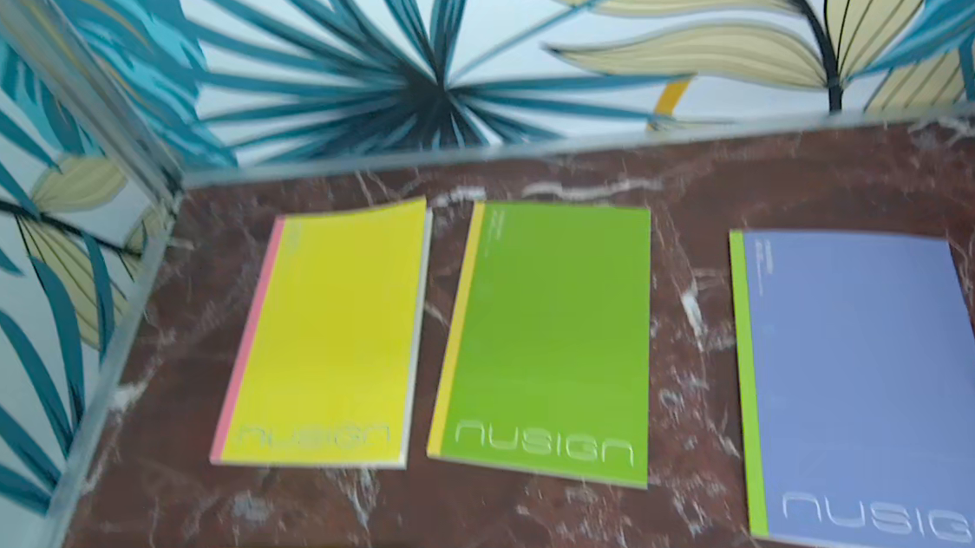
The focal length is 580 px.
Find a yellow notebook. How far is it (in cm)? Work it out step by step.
Position in the image: (318, 401)
Edges: (308, 464), (334, 213)
Size in pixels = sqrt((334 - 308)**2 + (464 - 213)**2) = 252 px
Physical size ~ 21.0 cm
Depth = focal length * physical size / size in pixels = 580 * 21.0 / 252 = 48.3 cm
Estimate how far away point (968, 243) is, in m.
0.428
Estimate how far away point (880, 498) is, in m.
0.354
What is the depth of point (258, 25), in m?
0.491
